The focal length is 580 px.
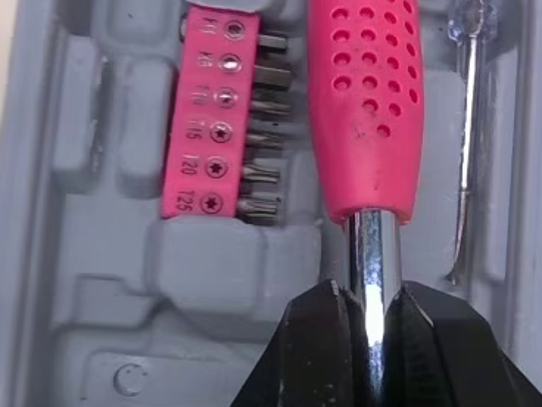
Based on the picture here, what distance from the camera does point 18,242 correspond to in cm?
11.8

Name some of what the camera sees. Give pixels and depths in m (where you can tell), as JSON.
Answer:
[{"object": "thin clear screwdriver", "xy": [472, 118]}, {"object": "hammer", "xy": [365, 56], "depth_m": 0.108}]

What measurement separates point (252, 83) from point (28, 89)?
45 mm

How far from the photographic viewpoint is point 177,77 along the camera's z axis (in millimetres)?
131

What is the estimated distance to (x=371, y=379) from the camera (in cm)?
8.6

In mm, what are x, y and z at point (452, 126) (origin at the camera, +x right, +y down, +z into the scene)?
(41, -17, 129)

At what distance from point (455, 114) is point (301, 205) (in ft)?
0.133

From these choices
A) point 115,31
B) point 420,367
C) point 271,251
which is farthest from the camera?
point 115,31

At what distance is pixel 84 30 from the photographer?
138mm

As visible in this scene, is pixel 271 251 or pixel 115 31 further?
pixel 115 31

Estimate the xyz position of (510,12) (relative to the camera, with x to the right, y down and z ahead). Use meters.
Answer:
(0.056, -0.045, 0.135)

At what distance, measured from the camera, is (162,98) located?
12.7 centimetres

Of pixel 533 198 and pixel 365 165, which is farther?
pixel 533 198

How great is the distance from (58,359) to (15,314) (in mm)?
17

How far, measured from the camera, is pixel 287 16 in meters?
0.134

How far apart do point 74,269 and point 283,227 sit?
0.149 feet

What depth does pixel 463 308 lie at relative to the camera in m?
0.081

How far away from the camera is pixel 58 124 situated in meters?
0.125
